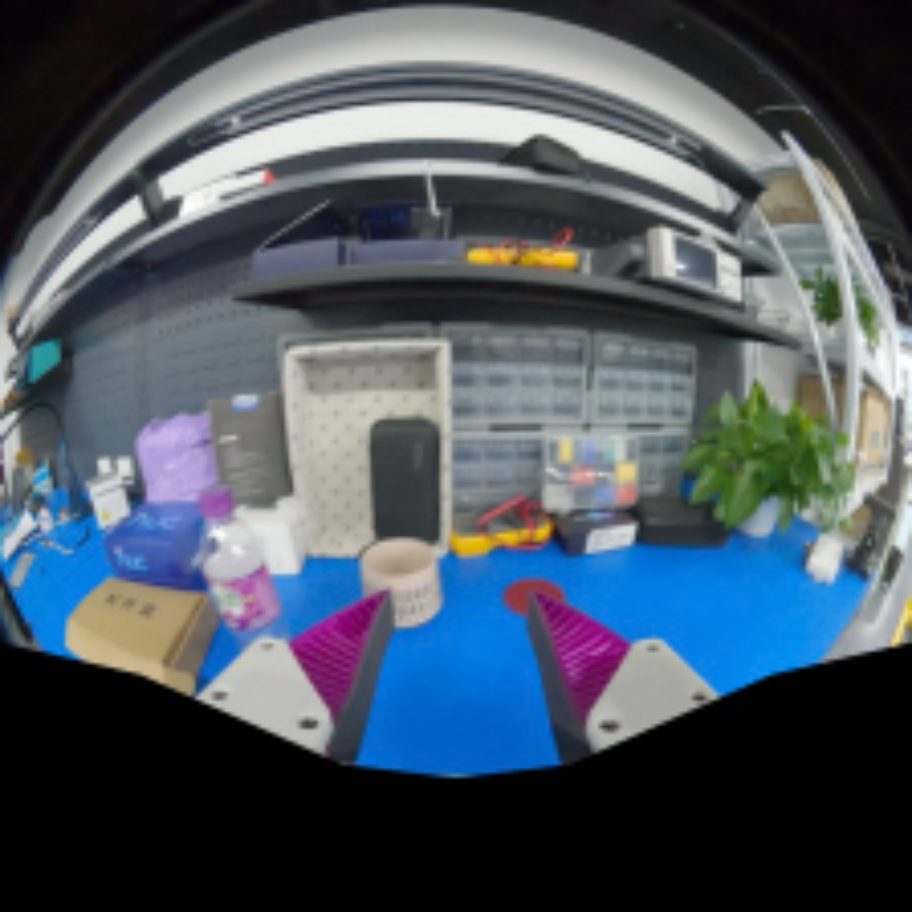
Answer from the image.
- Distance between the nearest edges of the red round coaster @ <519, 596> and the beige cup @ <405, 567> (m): 0.090
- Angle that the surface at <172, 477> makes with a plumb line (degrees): 7
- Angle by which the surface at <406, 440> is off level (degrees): 90
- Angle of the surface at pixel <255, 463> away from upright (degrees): 3
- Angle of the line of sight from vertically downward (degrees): 74
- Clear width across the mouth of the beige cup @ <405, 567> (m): 0.087
